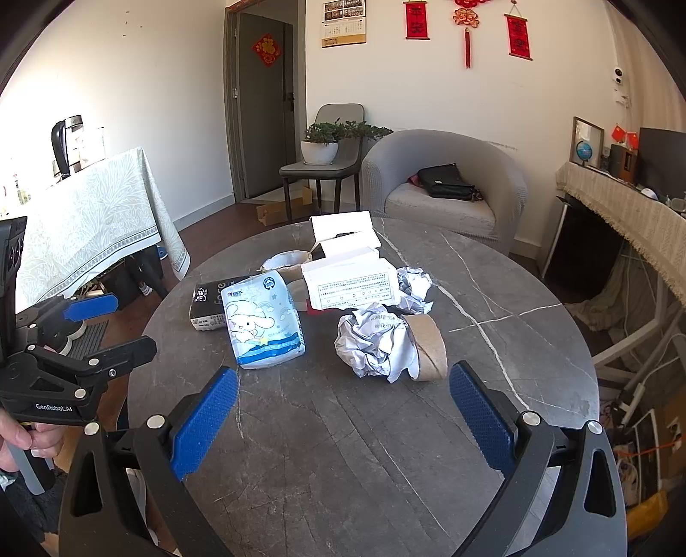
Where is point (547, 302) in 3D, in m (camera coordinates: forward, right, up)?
(0.251, 0.252, -0.017)

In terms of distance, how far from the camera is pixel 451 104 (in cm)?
115.7

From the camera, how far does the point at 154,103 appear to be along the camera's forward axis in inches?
47.09

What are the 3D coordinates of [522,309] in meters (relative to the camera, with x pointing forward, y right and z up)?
(0.243, 0.200, -0.023)

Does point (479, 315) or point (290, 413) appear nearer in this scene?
point (290, 413)

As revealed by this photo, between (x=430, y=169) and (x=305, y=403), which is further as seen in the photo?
(x=430, y=169)

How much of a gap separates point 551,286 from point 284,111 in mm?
2857

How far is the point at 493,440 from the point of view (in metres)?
0.065

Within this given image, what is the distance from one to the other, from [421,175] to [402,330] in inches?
50.41

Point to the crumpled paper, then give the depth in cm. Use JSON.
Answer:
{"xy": [377, 345], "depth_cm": 17.2}

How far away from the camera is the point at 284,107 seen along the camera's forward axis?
2282 millimetres

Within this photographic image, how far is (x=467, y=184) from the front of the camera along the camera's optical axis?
1091mm

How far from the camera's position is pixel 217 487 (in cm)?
11.3

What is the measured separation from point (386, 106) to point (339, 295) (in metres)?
1.618

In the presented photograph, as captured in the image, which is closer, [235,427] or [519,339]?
[235,427]

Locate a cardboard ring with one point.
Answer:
(427, 347)

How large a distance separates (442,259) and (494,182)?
963 millimetres

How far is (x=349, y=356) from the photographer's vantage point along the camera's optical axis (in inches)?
6.85

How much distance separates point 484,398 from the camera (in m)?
0.077
